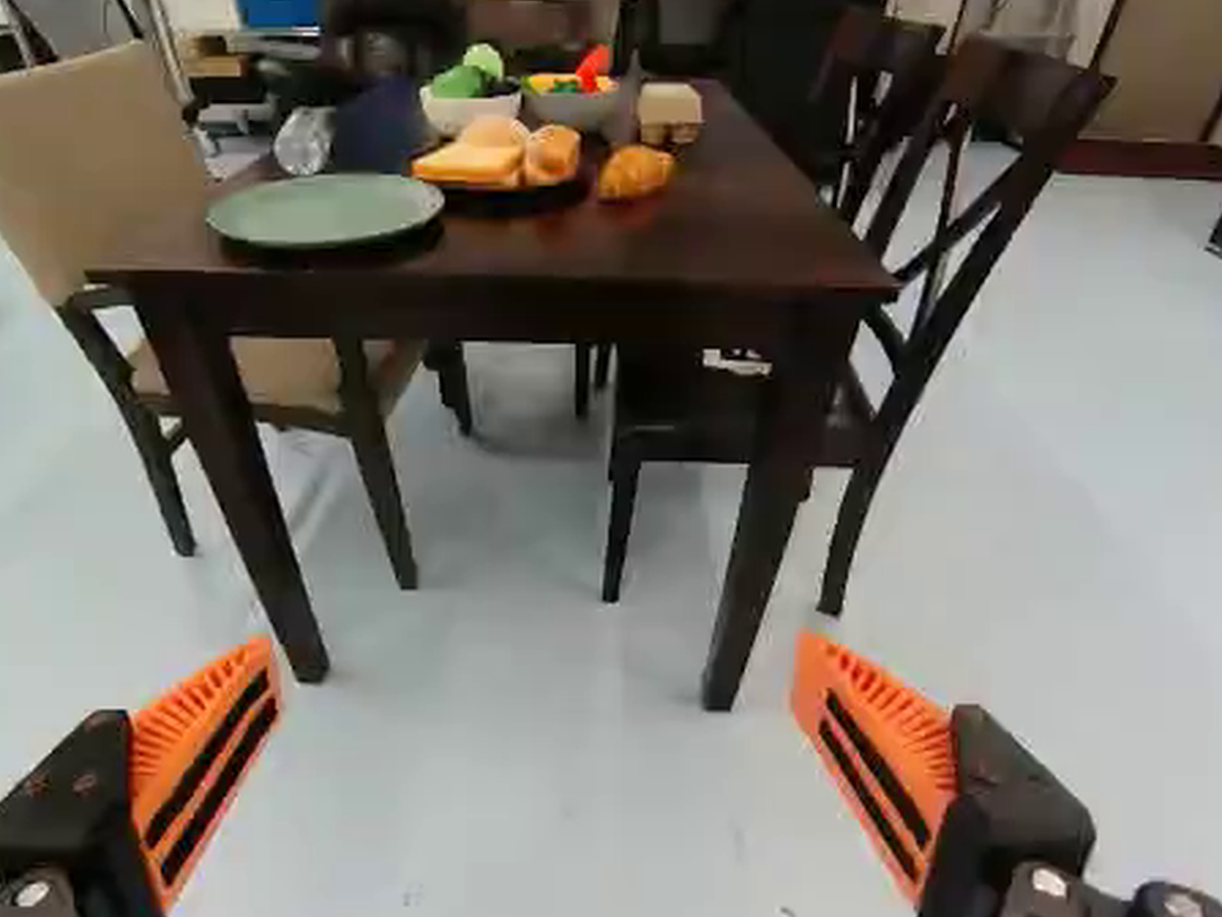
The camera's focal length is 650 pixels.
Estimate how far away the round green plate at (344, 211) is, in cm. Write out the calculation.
Physical size: about 23.8 cm
Edge pixels: (208, 222), (442, 204)
Size in pixels = sqrt((442 - 208)^2 + (222 - 204)^2) = 235 px
Depth = focal length * physical size / size in pixels = 650 * 23.8 / 235 = 65.8 cm
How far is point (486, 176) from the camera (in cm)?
75.6
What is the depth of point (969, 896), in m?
0.110
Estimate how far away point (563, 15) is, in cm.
142.6
